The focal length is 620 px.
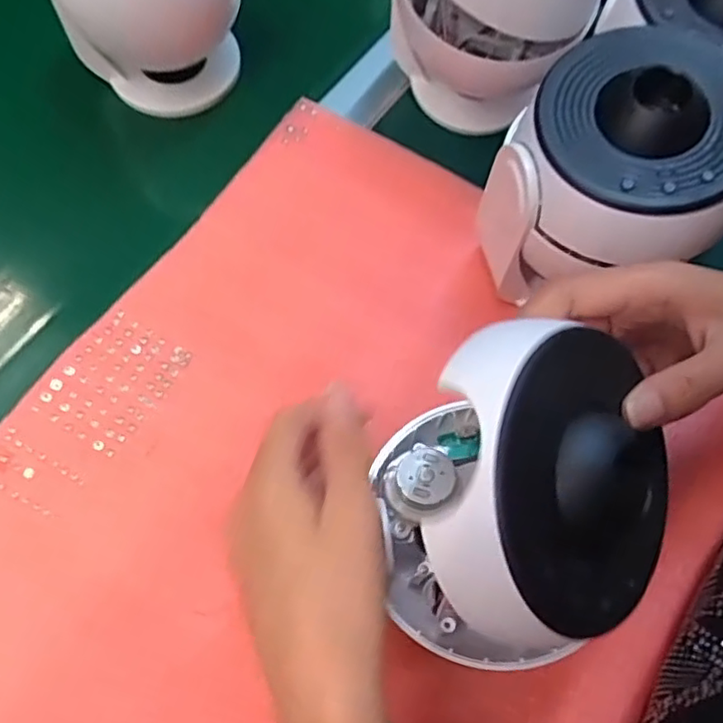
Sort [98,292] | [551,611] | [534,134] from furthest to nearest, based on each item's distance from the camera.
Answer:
[98,292], [534,134], [551,611]

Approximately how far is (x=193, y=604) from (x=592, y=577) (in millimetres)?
210

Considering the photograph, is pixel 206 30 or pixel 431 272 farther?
pixel 206 30

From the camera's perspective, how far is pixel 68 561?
322mm

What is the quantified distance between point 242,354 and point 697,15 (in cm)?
30.2

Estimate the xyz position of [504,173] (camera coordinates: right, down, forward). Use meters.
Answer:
(0.073, -0.092, 0.342)

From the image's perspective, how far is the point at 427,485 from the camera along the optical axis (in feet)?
0.81

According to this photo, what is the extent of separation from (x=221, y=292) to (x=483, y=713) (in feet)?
0.95

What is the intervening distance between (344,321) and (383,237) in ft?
0.22

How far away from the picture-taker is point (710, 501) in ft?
1.16

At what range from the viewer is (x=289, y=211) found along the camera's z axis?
43.5cm

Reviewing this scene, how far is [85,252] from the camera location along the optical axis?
955 mm

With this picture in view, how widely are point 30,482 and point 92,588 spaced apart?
7.1cm

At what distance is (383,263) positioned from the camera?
1.386ft

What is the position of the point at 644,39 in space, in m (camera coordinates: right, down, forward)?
(0.137, -0.151, 0.333)

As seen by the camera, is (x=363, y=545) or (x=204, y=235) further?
(x=204, y=235)

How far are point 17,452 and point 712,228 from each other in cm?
37.5

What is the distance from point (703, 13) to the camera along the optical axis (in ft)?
1.18

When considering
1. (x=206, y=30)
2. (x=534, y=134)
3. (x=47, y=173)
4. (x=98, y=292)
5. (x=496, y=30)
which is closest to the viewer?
(x=534, y=134)

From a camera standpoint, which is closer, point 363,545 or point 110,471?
point 363,545

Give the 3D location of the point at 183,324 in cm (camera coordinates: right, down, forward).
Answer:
(-10.8, -1.9, 38.8)

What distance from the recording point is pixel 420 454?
25.2 cm

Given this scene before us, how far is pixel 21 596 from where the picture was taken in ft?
1.03
